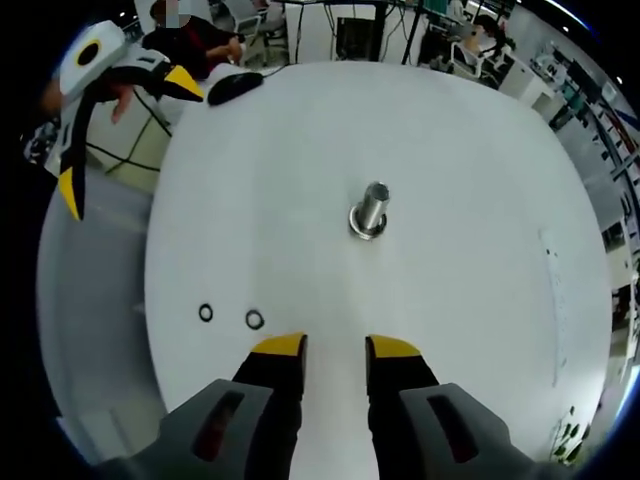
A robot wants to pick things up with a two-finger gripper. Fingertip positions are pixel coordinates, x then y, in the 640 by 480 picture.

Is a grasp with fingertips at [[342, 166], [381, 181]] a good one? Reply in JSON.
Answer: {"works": false, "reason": "misses"}

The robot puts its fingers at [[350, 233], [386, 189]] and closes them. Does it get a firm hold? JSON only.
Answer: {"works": true}

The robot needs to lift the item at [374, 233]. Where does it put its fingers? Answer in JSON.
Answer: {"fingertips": [[349, 201], [392, 221]]}

